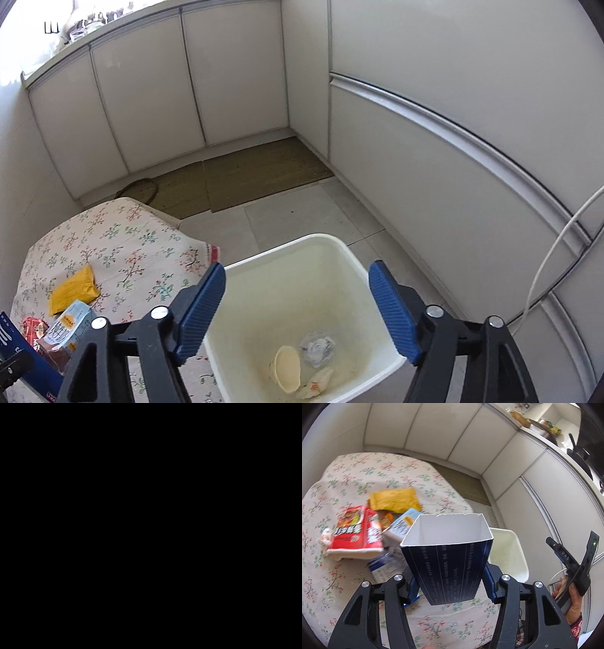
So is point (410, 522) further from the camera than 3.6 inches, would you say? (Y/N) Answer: Y
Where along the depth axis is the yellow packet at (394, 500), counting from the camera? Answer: 9.6 inches
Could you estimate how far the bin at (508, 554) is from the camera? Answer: 18.7 inches
